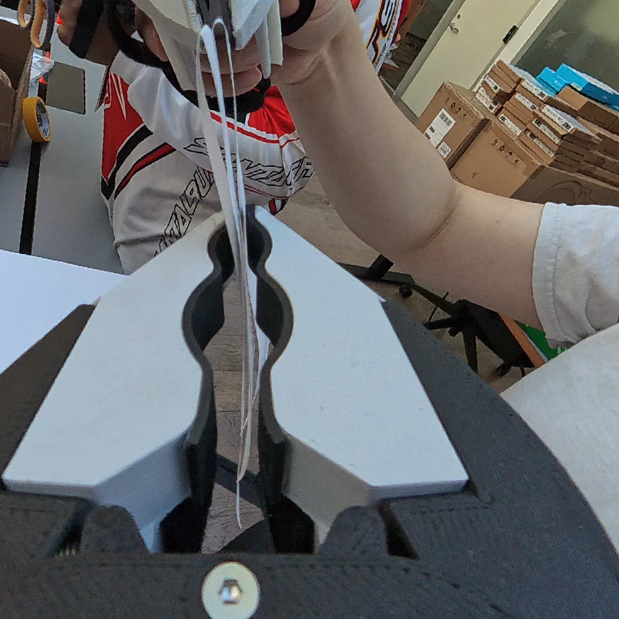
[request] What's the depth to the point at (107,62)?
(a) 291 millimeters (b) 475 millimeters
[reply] (b) 475 millimeters
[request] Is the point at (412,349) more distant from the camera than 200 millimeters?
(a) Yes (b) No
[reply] (b) No
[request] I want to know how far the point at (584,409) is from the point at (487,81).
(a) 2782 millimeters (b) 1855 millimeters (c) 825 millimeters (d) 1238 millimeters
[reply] (b) 1855 millimeters
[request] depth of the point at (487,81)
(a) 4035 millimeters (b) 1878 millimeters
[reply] (b) 1878 millimeters
